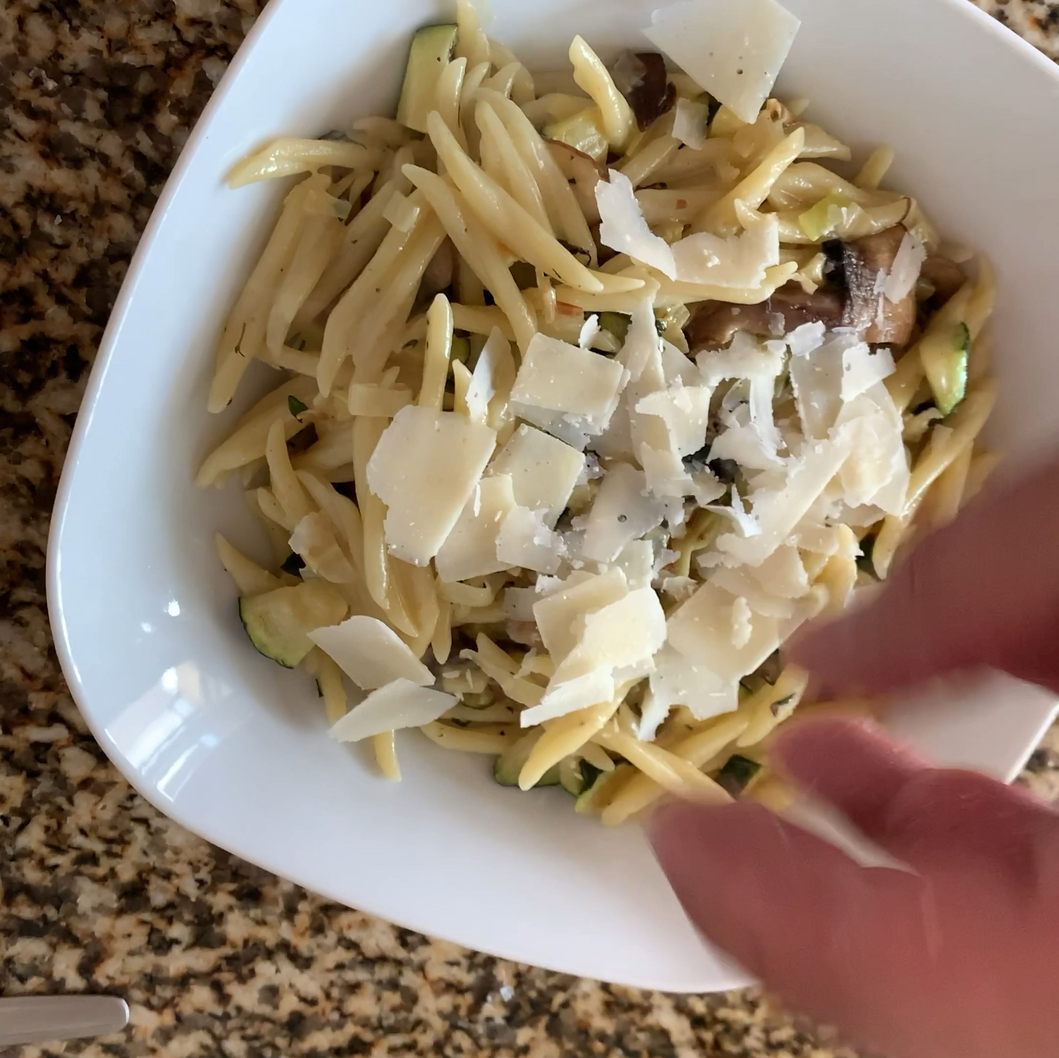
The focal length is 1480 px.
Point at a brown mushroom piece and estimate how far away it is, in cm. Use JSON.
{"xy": [762, 317], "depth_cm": 34.8}
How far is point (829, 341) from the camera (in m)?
0.356
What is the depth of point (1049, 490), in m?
0.371
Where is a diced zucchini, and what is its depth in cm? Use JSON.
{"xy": [425, 74], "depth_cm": 31.8}
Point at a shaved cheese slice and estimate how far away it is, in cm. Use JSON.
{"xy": [427, 477], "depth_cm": 33.2}
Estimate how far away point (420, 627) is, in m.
0.354
